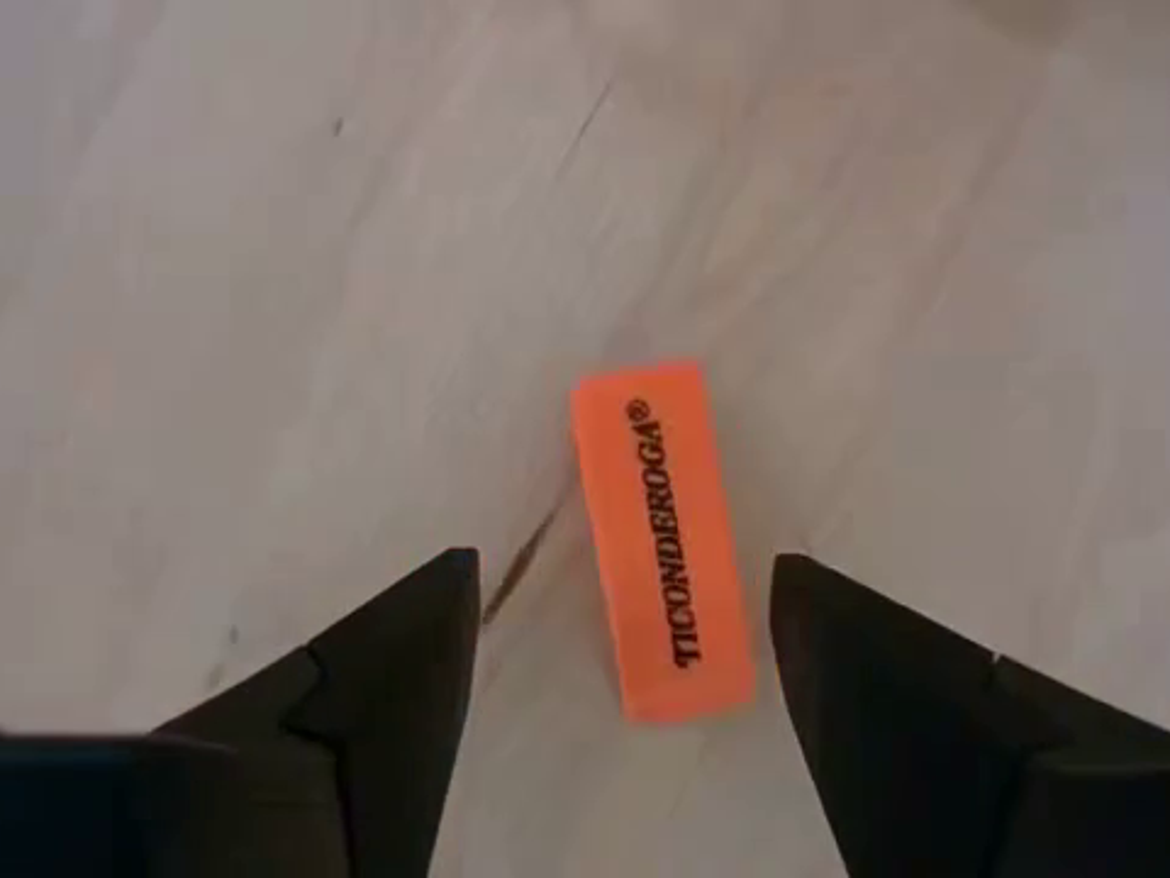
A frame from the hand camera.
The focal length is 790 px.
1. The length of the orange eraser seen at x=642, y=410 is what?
about 56 mm
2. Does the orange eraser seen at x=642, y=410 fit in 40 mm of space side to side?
yes
